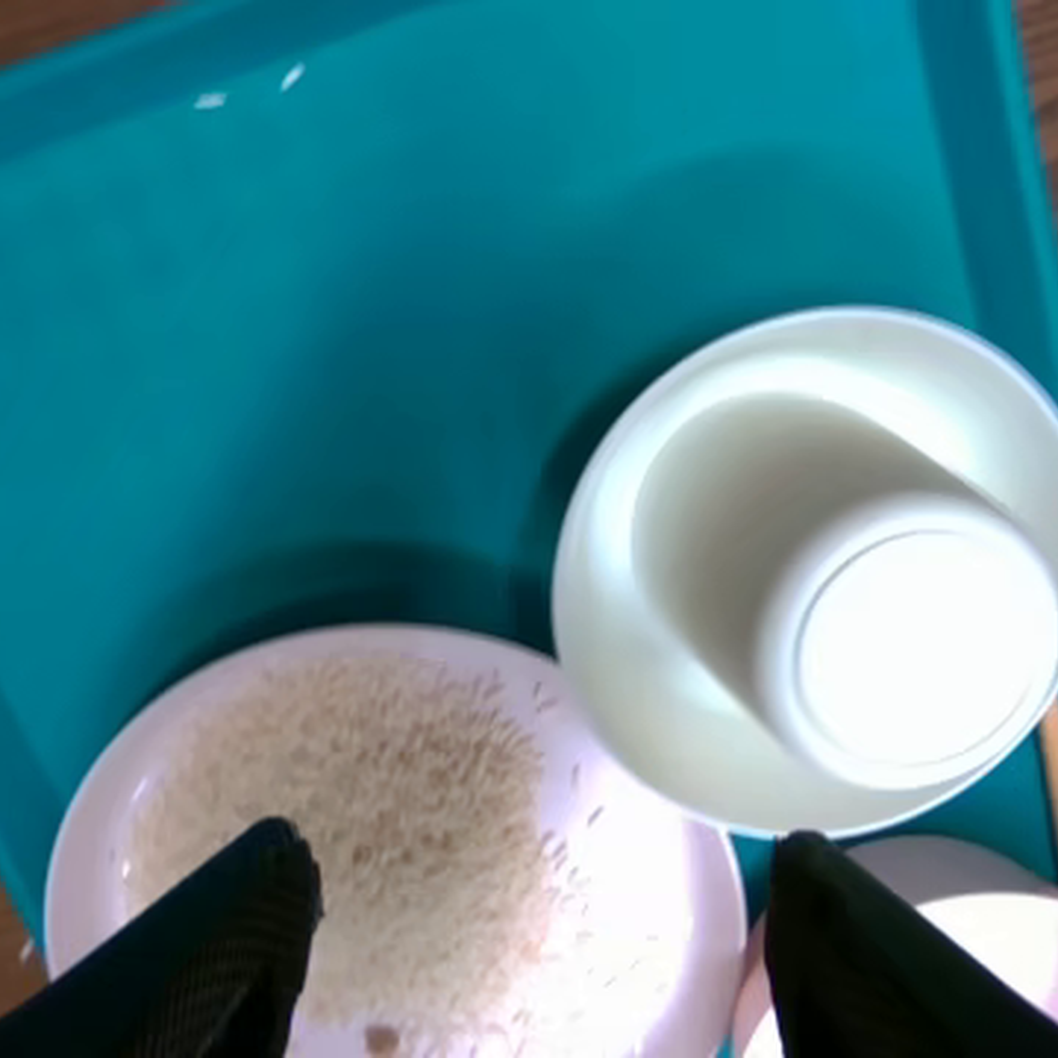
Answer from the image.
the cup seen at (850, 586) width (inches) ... 2.2
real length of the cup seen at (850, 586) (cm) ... 8.6
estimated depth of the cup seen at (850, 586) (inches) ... 6.5
